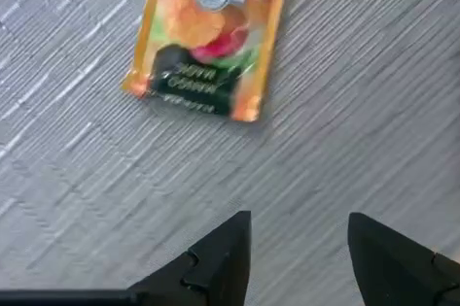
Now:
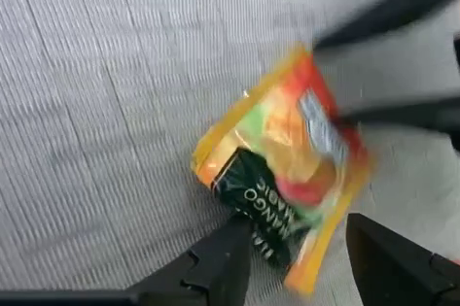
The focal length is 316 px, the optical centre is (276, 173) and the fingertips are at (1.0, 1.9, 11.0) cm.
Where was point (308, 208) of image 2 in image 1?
[228, 57]
